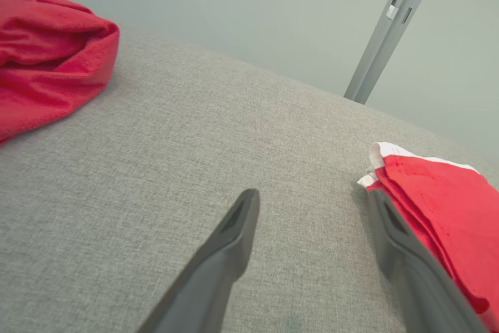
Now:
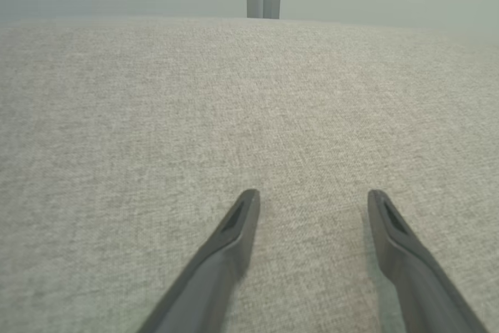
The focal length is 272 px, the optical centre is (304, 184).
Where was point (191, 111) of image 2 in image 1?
[337, 148]
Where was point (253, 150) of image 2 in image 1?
[362, 175]
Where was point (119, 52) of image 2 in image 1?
[302, 106]
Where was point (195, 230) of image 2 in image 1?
[339, 194]
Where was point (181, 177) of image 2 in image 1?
[334, 174]
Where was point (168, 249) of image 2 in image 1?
[330, 196]
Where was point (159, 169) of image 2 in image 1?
[326, 167]
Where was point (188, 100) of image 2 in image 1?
[336, 142]
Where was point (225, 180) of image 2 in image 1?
[351, 182]
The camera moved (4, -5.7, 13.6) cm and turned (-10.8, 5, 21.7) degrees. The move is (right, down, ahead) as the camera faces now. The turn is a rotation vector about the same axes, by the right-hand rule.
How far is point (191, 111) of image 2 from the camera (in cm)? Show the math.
Same point in image 1: (337, 148)
Lens distortion: small
With the camera's turn undone = (337, 148) rotated by (10.8, -5, -21.7) degrees = (288, 90)
Disparity in x = 288 - 191 = 97 px
Pixels from centre = 288 - 304 = -16 px
Depth = (focal length * move right - pixels from centre * move ahead) / disparity = (272 * 4 - (-16) * 13.6) / 97 = (1088 - (-217.6)) / 97 = 1305.6 / 97 = 13.5 cm
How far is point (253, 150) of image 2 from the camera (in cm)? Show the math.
Same point in image 1: (362, 175)
Lens distortion: small
With the camera's turn undone = (362, 175) rotated by (10.8, -5, -21.7) degrees = (322, 107)
Disparity in x = 322 - 253 = 69 px
Pixels from centre = 322 - 304 = 18 px
Depth = (focal length * move right - pixels from centre * move ahead) / disparity = (272 * 4 - 18 * 13.6) / 69 = (1088 - 244.8) / 69 = 843.2 / 69 = 12.2 cm
